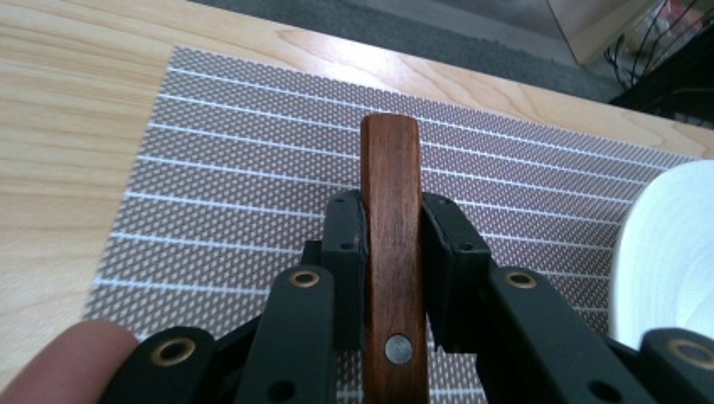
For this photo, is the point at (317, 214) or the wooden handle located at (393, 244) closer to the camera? wooden handle located at (393, 244)
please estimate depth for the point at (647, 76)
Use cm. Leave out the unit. 118.5
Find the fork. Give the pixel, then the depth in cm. Not found.
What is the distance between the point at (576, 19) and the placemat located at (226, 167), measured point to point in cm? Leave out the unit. 200.4
